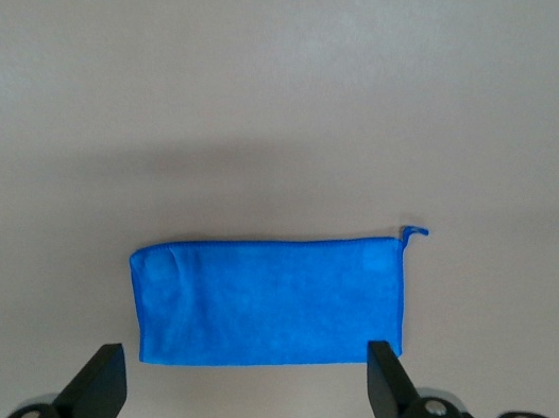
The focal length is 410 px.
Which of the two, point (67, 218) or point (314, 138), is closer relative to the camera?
point (314, 138)

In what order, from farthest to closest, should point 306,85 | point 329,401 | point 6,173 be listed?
1. point 329,401
2. point 6,173
3. point 306,85

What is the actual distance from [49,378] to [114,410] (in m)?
0.45

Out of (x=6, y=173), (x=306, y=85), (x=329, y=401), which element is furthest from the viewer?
(x=329, y=401)

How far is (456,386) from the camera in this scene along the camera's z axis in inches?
18.83

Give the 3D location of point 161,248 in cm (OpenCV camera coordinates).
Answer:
(-12.8, 4.3, 44.2)

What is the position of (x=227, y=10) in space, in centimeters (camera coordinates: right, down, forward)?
(-4.8, -18.5, 37.6)

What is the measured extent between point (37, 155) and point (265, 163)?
0.781 feet

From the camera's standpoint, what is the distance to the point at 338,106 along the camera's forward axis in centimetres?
39.7

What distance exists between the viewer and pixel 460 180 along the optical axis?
16.25 inches

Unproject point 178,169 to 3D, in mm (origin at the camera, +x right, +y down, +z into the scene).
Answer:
(-104, -41, 421)

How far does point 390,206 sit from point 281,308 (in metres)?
0.16

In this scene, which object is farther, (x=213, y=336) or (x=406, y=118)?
(x=213, y=336)

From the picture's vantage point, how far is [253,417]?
50.2 centimetres

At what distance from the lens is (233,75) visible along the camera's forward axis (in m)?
0.39

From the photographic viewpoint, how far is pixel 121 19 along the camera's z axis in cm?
38.1

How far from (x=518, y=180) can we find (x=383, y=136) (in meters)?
0.14

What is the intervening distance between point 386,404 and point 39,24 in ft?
1.44

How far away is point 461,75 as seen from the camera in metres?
0.39

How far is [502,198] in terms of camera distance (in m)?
0.42

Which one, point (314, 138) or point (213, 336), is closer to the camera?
point (314, 138)

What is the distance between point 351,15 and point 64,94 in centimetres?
29.0

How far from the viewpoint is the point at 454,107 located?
1.290 feet
